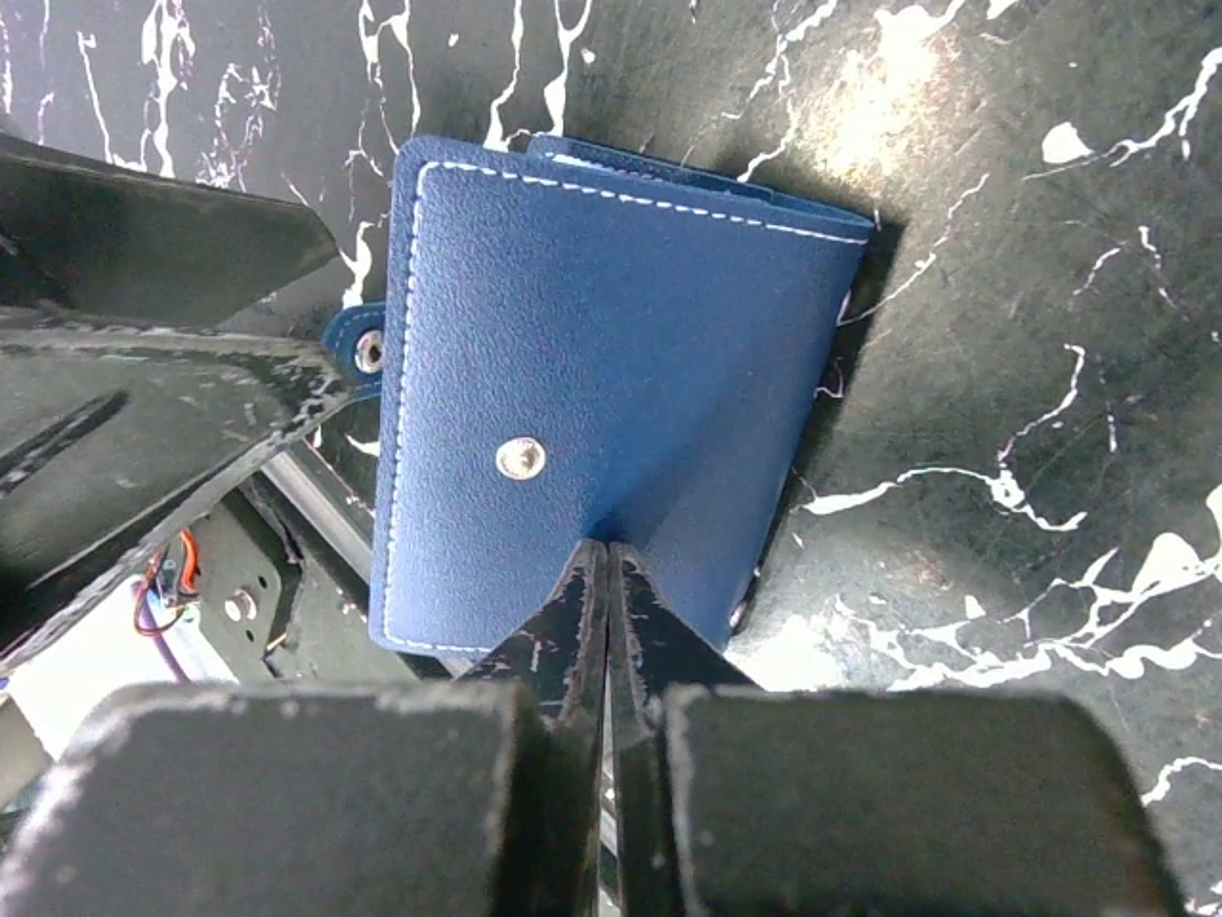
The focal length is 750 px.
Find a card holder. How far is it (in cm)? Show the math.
Pixel: (611, 325)
Opposite edges: (380, 390), (808, 416)
Span in the image = √((808 - 380)² + (416 - 390)²) = 429 px
Real span ≈ 7.9 cm
Distance = focal length · real span / span in the image = 750 · 7.9 / 429 = 13.8 cm
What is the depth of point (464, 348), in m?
0.127
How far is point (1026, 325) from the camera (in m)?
0.125
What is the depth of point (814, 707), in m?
0.034
